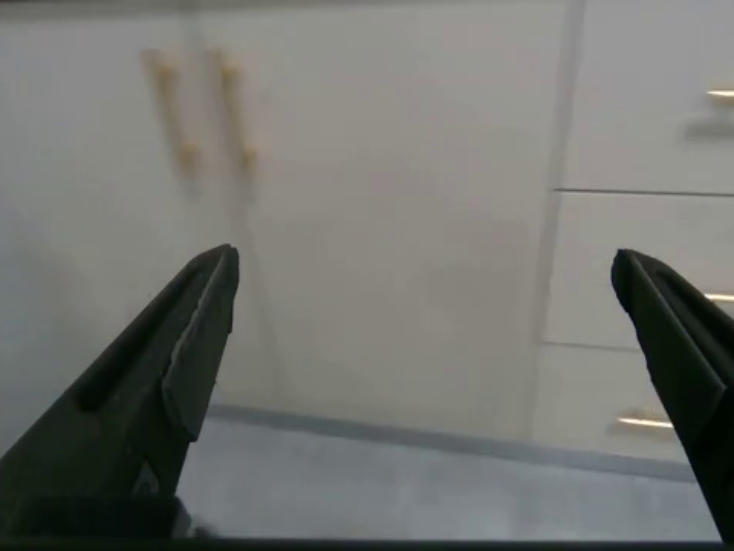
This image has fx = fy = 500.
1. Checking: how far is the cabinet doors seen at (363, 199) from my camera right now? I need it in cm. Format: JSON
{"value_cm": 58.1}
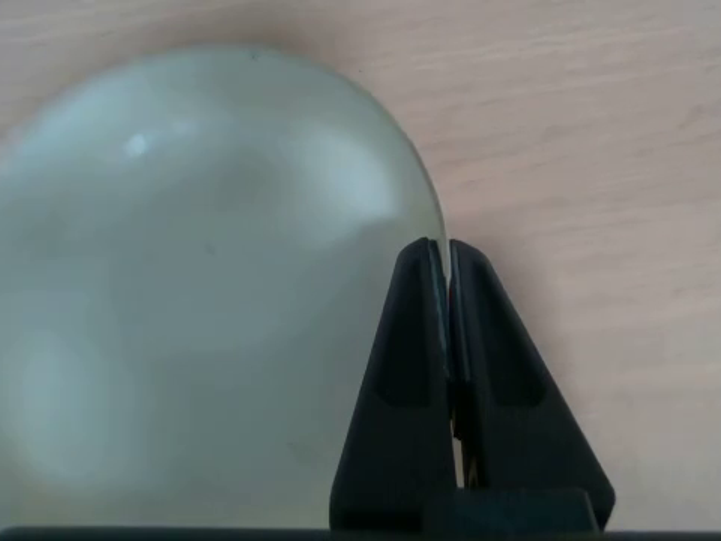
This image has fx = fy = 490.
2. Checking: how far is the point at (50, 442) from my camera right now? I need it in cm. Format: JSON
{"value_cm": 15.7}
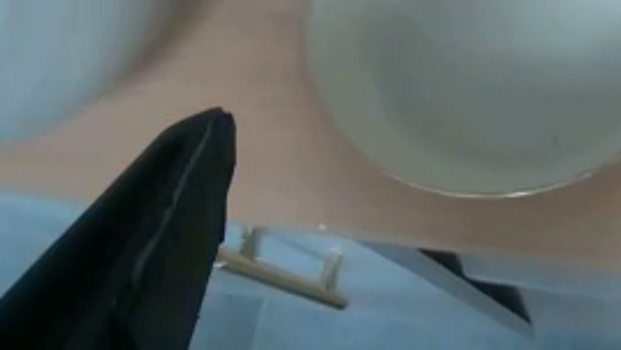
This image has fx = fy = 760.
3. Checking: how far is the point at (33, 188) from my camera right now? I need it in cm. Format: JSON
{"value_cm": 35.2}
